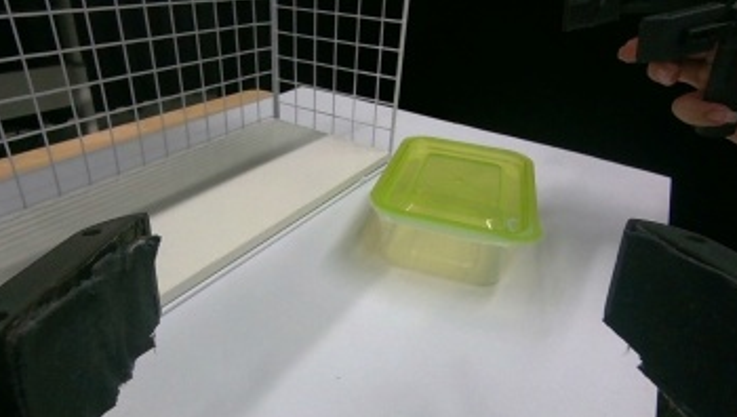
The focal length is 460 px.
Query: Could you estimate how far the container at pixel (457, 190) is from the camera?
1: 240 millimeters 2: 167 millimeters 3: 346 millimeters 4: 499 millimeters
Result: 3
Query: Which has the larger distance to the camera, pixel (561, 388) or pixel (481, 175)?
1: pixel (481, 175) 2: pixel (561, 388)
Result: 1
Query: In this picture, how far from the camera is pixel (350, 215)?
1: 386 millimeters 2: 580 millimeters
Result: 1
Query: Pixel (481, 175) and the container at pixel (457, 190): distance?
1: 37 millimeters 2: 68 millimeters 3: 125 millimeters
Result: 1
